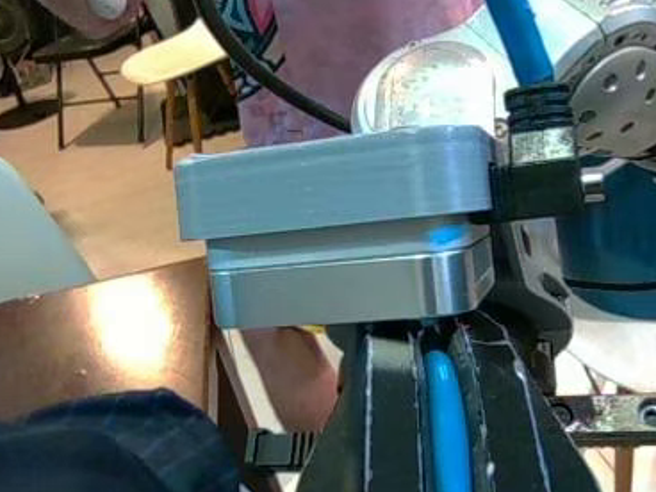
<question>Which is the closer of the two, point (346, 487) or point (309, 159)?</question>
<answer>Between point (346, 487) and point (309, 159), the lens is nearest to point (346, 487).</answer>
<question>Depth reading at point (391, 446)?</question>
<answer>The z-distance from the camera to point (391, 446) is 7.6 cm.</answer>
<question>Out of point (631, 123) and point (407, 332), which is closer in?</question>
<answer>Point (631, 123) and point (407, 332) differ in depth, and the closer of them is point (407, 332).</answer>
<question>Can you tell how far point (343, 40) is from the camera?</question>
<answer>Point (343, 40) sits 59.1 cm from the camera.</answer>
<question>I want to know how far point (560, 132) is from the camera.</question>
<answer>The distance between the lens and point (560, 132) is 11.5 cm.</answer>
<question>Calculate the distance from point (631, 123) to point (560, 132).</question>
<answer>The distance of point (631, 123) from point (560, 132) is about 16.4 cm.</answer>
